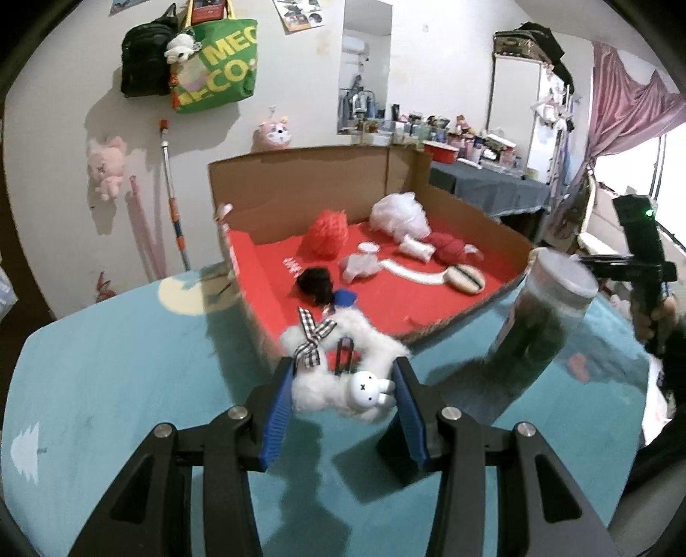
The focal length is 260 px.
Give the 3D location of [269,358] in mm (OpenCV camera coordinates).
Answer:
(-45, 37, 152)

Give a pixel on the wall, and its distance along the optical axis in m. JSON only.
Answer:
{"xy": [286, 79], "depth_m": 0.832}

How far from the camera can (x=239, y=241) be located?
31.1 centimetres

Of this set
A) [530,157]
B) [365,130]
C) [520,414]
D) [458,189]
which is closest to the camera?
[520,414]

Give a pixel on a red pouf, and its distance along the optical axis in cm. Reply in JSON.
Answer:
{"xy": [325, 233], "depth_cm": 31.5}

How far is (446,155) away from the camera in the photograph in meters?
0.995

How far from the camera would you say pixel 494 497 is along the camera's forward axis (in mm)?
125

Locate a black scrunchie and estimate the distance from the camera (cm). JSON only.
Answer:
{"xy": [314, 282], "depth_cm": 26.1}

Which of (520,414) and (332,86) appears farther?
(332,86)

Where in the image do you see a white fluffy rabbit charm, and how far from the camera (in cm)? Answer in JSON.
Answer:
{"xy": [343, 376], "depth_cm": 10.8}

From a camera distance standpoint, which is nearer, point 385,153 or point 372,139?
point 385,153

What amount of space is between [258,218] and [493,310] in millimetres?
334

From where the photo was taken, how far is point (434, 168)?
0.824 m

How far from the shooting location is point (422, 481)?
142 millimetres

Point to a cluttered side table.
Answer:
[485,171]

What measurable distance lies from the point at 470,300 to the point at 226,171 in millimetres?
341

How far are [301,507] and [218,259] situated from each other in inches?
50.36

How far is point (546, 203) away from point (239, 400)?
6.484 feet

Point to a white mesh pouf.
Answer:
(399, 214)

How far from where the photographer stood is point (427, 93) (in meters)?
1.161

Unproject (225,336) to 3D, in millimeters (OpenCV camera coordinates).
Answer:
(-115, 38, 237)

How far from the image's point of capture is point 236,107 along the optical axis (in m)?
0.821

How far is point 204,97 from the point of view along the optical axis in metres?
0.618
